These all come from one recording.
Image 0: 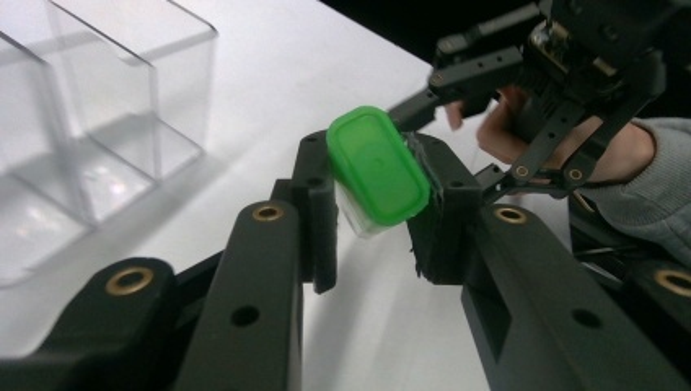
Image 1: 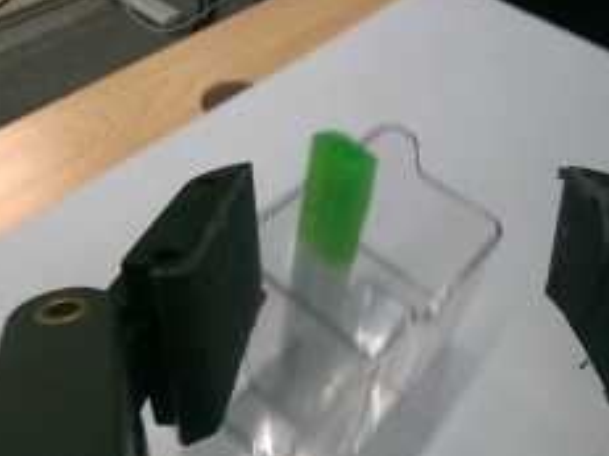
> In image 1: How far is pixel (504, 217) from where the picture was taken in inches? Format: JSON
{"answer_in": 13.1}
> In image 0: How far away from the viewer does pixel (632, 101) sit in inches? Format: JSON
{"answer_in": 6.3}
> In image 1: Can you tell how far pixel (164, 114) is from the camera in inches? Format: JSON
{"answer_in": 16.1}
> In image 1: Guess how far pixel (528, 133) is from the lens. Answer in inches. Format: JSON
{"answer_in": 15.1}
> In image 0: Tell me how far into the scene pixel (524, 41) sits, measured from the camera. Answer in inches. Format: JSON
{"answer_in": 7.5}
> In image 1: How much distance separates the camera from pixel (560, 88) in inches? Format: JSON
{"answer_in": 16.5}
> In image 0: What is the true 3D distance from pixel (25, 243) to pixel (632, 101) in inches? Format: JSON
{"answer_in": 11.4}
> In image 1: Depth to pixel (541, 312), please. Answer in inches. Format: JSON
{"answer_in": 11.3}
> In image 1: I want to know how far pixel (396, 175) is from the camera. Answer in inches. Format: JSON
{"answer_in": 8.8}
